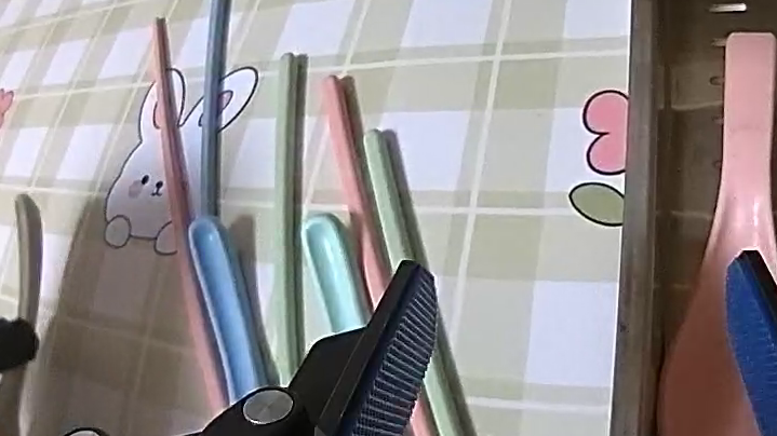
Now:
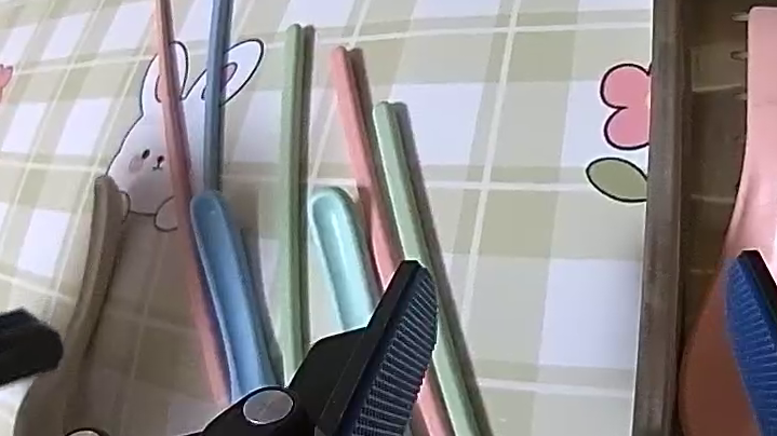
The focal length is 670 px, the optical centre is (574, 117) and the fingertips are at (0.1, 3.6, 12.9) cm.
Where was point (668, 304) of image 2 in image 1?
[644, 324]
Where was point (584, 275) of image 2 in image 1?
[566, 296]
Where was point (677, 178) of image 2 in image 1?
[653, 200]
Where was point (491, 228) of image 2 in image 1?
[478, 251]
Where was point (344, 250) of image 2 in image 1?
[337, 274]
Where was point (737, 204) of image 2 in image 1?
[714, 225]
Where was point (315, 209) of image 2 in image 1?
[308, 235]
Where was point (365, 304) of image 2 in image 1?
[358, 326]
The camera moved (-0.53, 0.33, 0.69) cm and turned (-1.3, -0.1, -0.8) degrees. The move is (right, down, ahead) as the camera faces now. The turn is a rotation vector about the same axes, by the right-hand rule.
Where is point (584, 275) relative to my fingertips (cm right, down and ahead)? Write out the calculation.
Match in image 1: (566, 296)
Lens distortion: small
With the camera's turn undone = (566, 296) rotated by (1.3, 0.1, 0.8) degrees = (565, 280)
Parallax in x = 565 - 584 = -19 px
Pixels from centre = 565 - 574 = -9 px
Depth = (focal length * move right - pixels from centre * move ahead) / parallax = (670 * (-0.53) - (-9) * 0.69) / (-19) = (-355.1 - (-6.21)) / (-19) = -348.89 / (-19) = 18.4 cm
Right of the camera = (x - centre x) * depth / focal length = (584 - 574) * 18.4 / 670 = 0.3 cm
Down from the camera = (y - centre y) * depth / focal length = (275 - 117) * 18.4 / 670 = 4.3 cm
From the fingertips = (right, down, depth) - fingertips = (0.3, 4.3, 18.4) - (0.1, 3.6, 12.9) = (0.2, 0.7, 5.5) cm
If I closed now, would that point be between the fingertips? no
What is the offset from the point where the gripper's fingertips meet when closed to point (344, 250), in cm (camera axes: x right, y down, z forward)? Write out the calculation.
Match in image 1: (337, 274)
Lens distortion: too large to triangulate
Estimated depth ≈ 19.5 cm
Right of the camera ≈ -7.1 cm
Down from the camera ≈ 4.1 cm
From the fingertips = (right, down, depth) - fingertips = (-7.1, 4.1, 19.5) - (0.1, 3.6, 12.9) = (-7.2, 0.5, 6.6) cm
If I closed now, would that point be between the fingertips? no
